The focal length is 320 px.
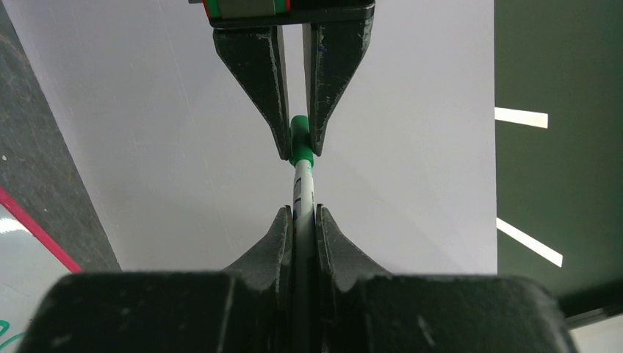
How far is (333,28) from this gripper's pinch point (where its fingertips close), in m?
0.080

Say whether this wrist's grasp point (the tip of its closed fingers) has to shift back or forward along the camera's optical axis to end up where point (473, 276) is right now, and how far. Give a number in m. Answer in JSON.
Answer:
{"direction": "back", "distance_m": 0.116}

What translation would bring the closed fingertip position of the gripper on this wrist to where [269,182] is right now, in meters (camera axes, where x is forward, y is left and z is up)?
(0.573, 0.089, 0.005)

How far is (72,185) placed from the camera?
0.587 meters

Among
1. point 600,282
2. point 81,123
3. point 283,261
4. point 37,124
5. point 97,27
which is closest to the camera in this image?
point 283,261

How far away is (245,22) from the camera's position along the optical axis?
0.363 ft

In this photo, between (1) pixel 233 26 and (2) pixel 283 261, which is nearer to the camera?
(2) pixel 283 261

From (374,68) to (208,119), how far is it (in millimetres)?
369

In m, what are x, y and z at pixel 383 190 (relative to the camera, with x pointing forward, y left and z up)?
(0.772, -0.180, -0.030)

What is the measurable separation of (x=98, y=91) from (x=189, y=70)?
0.177 metres

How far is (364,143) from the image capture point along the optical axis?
730mm

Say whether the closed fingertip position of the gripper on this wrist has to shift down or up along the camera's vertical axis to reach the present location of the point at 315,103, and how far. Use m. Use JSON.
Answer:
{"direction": "up", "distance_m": 0.051}

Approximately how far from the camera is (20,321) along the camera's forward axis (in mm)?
208

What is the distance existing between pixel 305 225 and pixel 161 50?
2.067ft

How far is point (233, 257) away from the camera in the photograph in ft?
2.488

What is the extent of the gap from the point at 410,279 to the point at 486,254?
1000mm

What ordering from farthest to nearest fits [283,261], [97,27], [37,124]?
[97,27]
[37,124]
[283,261]

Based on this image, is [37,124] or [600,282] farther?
[600,282]

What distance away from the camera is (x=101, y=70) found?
60.0 cm

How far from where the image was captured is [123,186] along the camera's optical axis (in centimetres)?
66.5

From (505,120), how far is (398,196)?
1.396 ft

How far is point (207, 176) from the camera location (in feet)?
2.273

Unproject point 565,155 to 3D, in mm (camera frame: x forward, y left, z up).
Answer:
(983, -799, 69)

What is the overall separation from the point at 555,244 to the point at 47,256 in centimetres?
136.8

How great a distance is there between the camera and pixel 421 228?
2.700 feet

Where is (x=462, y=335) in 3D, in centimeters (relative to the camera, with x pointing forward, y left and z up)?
(2.9, -1.4, -1.5)

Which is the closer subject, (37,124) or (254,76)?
(254,76)
